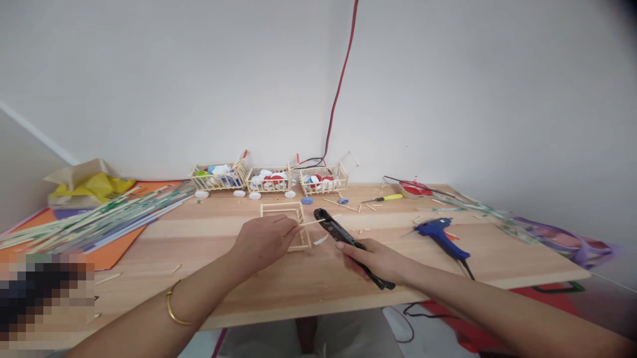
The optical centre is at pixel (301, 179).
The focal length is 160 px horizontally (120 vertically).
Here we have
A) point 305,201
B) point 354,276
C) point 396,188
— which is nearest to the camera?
point 354,276

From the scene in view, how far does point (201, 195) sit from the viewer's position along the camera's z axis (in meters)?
0.427

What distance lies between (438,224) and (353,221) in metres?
0.212

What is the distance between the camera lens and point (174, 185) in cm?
46.1

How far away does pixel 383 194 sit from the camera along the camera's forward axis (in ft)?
1.739

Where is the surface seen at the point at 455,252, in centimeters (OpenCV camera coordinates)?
(33.5, 21.2, 34.4)

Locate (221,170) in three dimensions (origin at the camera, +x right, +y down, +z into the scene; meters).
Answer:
(-0.208, -0.029, 0.408)

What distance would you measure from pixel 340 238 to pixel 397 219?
24.0 centimetres

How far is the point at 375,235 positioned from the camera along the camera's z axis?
379 mm

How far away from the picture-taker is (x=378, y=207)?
1.544 feet

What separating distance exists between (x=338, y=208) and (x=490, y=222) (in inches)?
17.94

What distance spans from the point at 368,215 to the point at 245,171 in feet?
1.227

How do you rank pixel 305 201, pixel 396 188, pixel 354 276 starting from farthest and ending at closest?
pixel 396 188 → pixel 305 201 → pixel 354 276

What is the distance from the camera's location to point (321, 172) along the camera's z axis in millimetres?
488

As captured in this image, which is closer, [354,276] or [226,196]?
[354,276]

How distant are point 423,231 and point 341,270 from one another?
0.812 feet

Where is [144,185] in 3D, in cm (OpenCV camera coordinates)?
(-45.6, 2.4, 45.7)

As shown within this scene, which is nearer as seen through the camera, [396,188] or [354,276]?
[354,276]

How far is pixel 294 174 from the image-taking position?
49.9cm

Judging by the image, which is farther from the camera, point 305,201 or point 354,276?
point 305,201

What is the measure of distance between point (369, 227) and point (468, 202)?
423 mm

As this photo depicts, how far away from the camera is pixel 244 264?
8.09 inches

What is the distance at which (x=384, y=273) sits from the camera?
0.228 m
